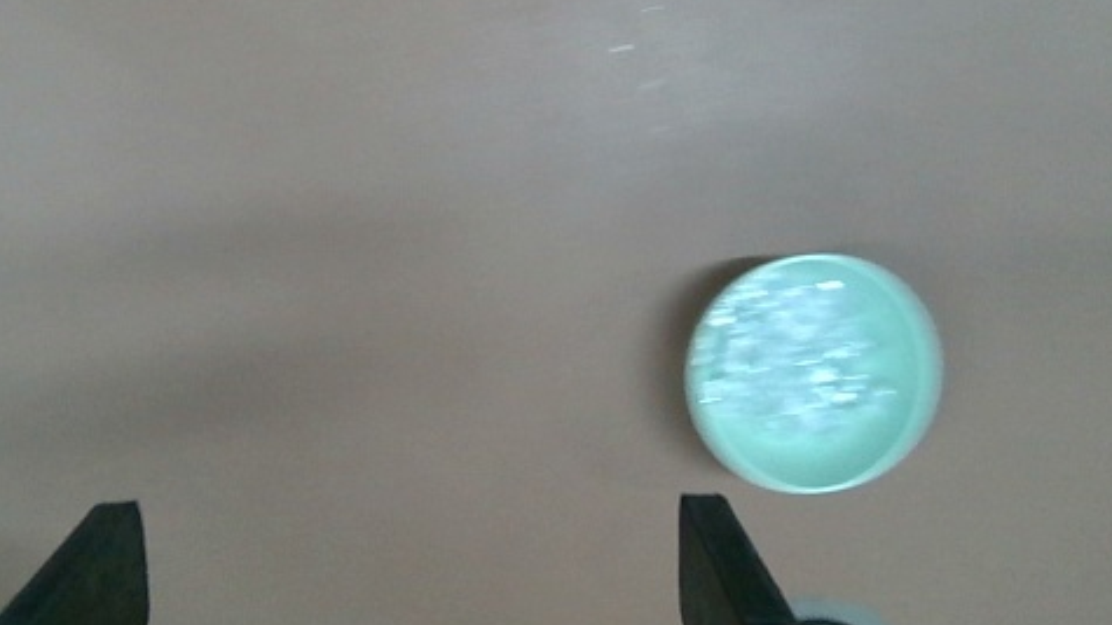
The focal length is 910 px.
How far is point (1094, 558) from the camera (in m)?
0.56
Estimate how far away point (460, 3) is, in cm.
54.0
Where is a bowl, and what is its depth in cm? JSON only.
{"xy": [818, 373], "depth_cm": 53.2}
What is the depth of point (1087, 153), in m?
0.55
